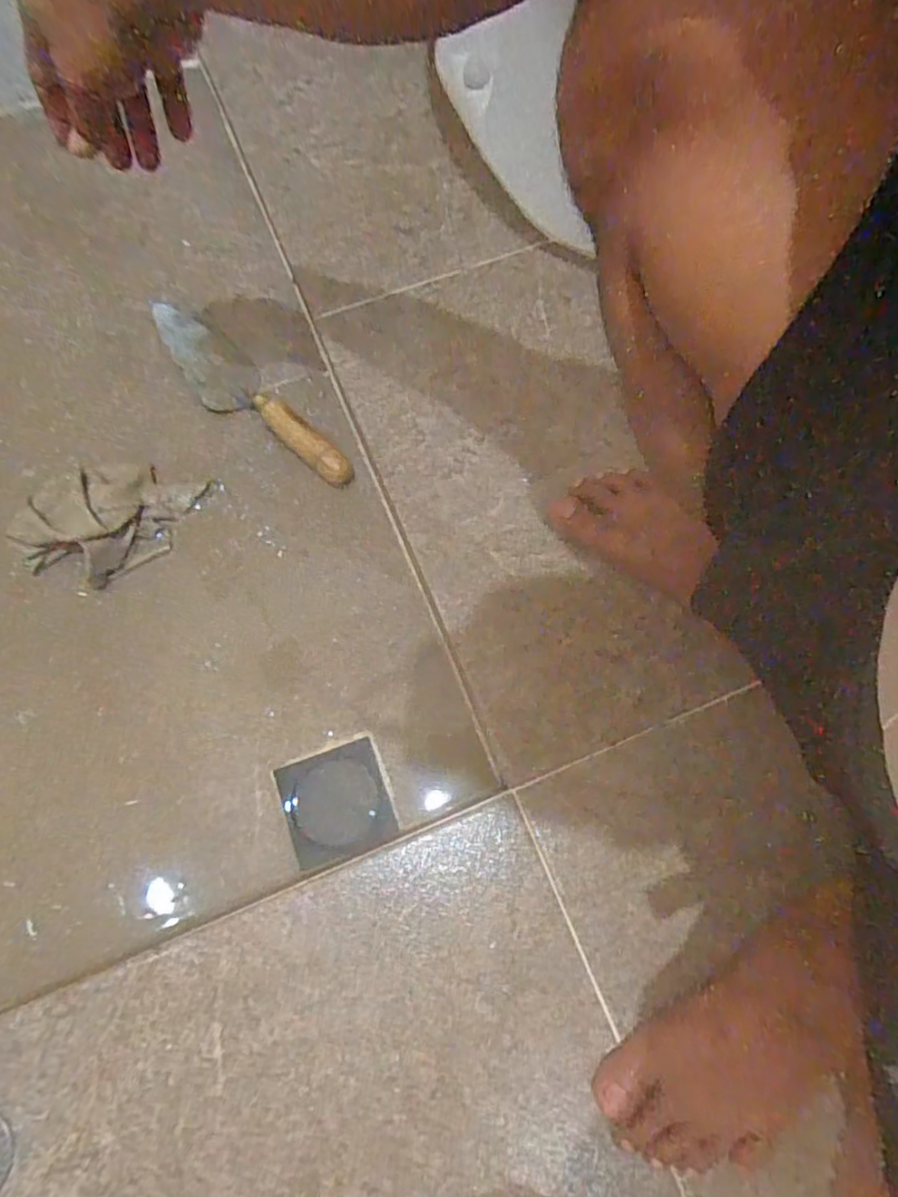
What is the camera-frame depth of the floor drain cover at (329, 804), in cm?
60.6
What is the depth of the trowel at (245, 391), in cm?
68.5
